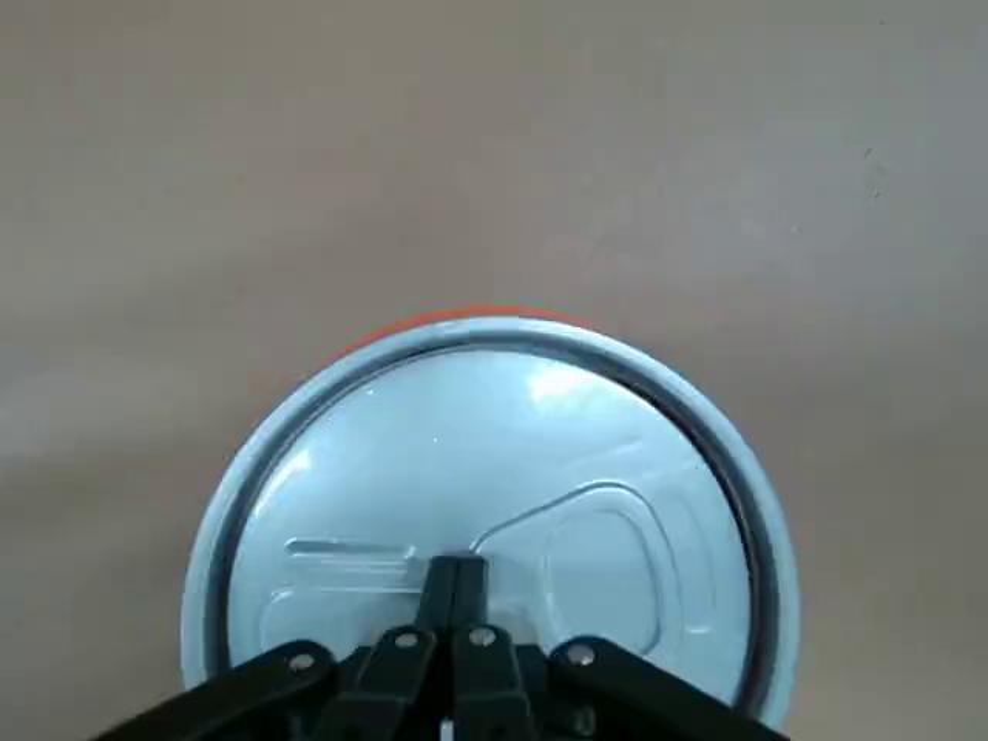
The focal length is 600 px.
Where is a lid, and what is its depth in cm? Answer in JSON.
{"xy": [516, 443], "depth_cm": 15.9}
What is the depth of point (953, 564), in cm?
37.5
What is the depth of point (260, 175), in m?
0.36
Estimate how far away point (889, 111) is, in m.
0.38
